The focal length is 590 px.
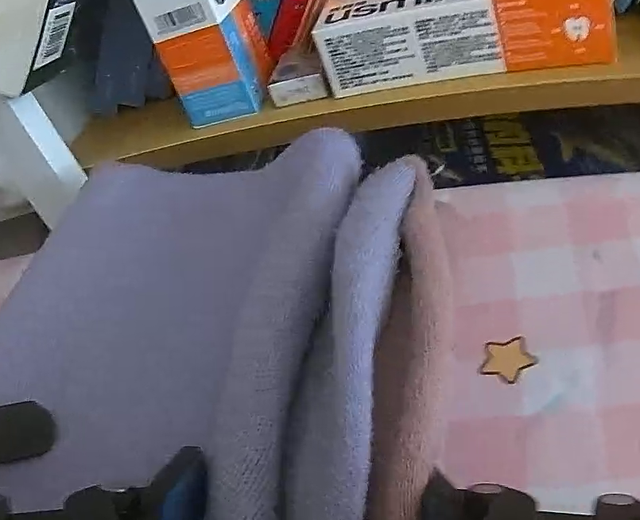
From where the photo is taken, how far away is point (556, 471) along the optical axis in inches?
6.40

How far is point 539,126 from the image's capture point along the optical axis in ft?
1.283

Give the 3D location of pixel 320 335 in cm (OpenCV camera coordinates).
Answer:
(0.0, 1.6, 12.6)

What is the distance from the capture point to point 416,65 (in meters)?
0.276

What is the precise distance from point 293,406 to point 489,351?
11.0 cm

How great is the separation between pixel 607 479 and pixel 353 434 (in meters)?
0.099

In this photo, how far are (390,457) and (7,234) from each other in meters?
0.434

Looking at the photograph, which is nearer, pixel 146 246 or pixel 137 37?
pixel 146 246

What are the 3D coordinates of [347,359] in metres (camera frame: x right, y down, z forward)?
(0.005, 0.020, 0.116)

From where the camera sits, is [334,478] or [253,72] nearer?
[334,478]

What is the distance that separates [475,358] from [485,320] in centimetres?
1.8

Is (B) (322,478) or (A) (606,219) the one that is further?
(A) (606,219)

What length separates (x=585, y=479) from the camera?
0.157 m

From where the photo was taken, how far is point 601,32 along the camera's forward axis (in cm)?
24.2

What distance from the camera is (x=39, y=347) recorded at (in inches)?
7.31

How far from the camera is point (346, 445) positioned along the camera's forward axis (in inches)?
4.13

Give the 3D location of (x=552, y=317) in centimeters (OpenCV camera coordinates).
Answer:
(8.5, 2.0, 20.6)

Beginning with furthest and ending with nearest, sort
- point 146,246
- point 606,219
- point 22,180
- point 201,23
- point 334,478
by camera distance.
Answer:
point 22,180 > point 201,23 > point 606,219 > point 146,246 > point 334,478

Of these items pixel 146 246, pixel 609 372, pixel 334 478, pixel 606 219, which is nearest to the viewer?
pixel 334 478

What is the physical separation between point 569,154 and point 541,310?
7.56 inches

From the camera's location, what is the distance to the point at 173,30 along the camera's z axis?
0.939 feet

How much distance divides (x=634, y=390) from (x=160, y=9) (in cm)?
27.2

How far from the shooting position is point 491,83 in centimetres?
26.7
